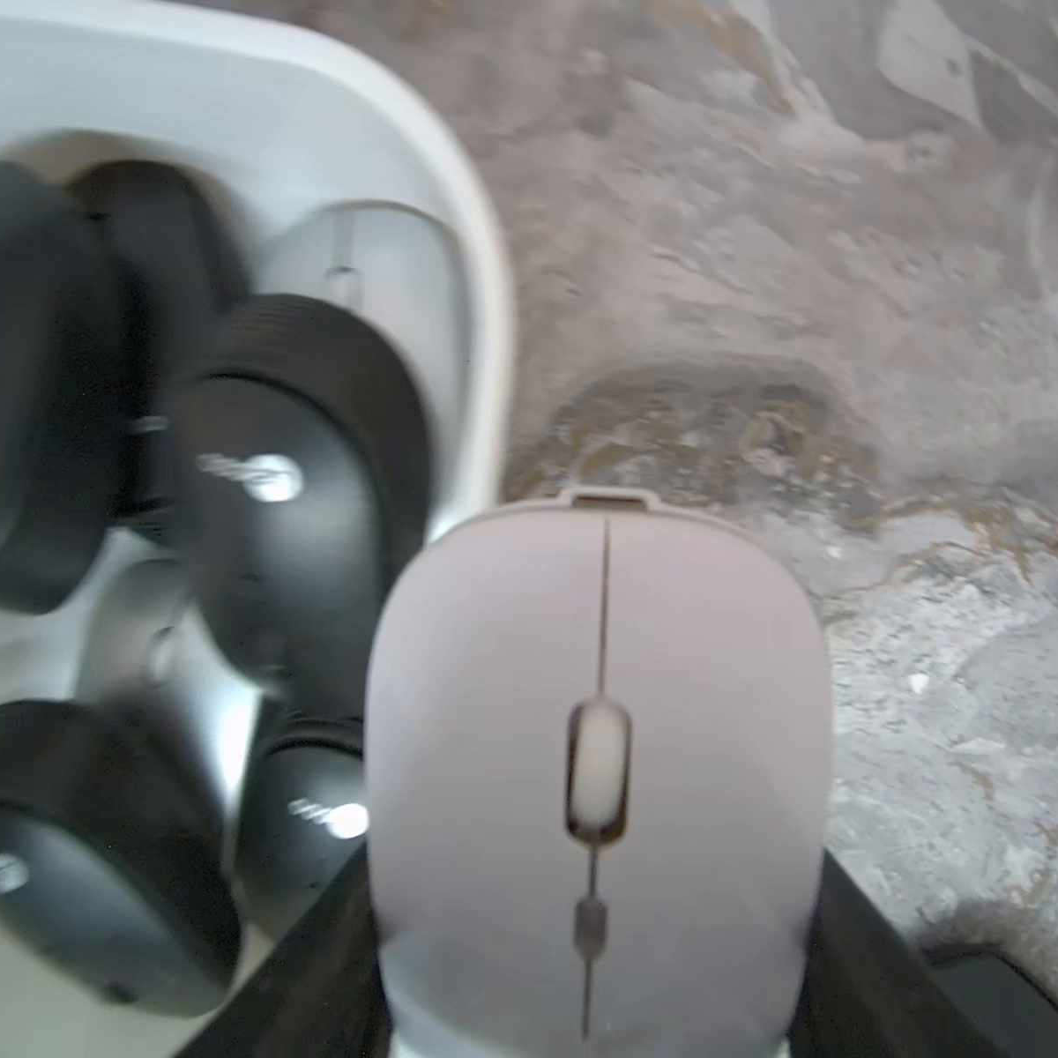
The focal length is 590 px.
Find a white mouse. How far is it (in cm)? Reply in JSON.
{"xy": [599, 685], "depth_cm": 6.4}
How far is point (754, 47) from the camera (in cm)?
16.1
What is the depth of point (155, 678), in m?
0.171
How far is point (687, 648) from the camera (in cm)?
6.4
